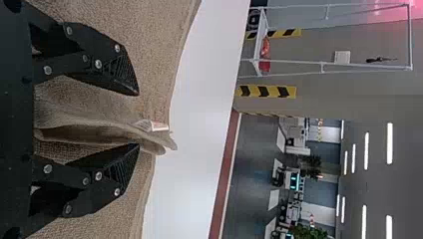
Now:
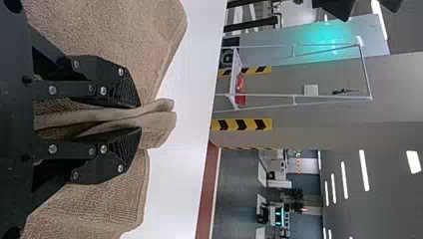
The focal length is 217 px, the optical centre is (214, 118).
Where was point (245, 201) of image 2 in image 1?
[262, 165]
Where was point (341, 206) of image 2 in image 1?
[359, 176]
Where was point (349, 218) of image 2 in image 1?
[366, 188]
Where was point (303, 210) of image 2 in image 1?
[319, 177]
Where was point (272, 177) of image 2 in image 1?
[291, 144]
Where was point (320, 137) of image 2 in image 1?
[346, 108]
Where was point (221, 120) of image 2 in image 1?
[244, 86]
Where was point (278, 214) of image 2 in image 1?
[294, 179]
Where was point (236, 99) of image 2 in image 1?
[261, 65]
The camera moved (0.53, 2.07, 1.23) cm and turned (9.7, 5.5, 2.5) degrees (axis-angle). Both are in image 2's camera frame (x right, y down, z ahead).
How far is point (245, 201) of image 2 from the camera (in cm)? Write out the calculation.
In image 1: (262, 165)
Lens distortion: small
With the camera's turn undone = (262, 165) rotated by (-9.7, -5.5, -2.5) degrees = (245, 202)
Disparity in y = 202 − 201 = 1 px, too small to triangulate
Depth ≈ 471.3 cm
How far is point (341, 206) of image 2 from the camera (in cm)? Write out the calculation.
In image 1: (359, 176)
Lens distortion: small
With the camera's turn undone = (359, 176) rotated by (-9.7, -5.5, -2.5) degrees = (341, 207)
Disparity in y = 207 − 206 = 1 px, too small to triangulate
Depth ≈ 756.4 cm
